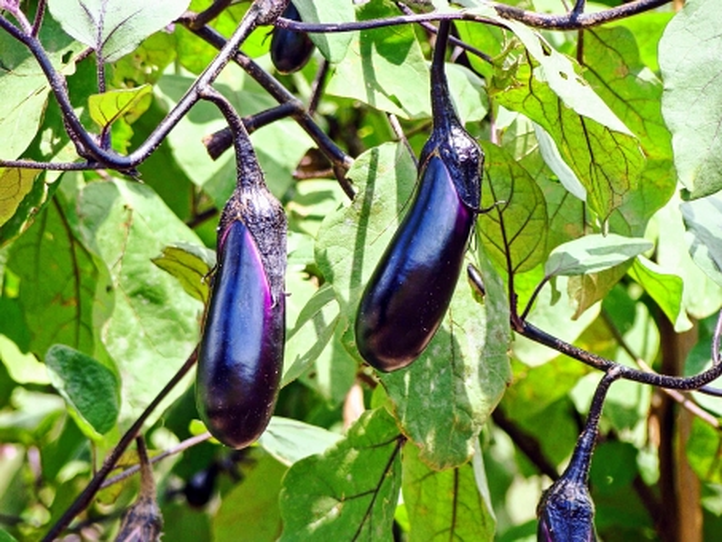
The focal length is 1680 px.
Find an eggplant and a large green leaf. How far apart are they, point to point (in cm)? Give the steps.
Eggplant: at (423, 241), depth ≈ 88.3 cm
Large green leaf: at (456, 345), depth ≈ 107.9 cm
Difference across the image ≈ 6.9 cm
Depth difference = 107.9 - 88.3 = 19.6 cm
Straight-line distance = sqrt(difference across the image^2 + depth difference^2) = sqrt(6.9^2 + 19.6^2) = 20.8 cm
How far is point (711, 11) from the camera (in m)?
0.997
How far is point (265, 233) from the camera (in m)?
0.903
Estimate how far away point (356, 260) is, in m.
1.047
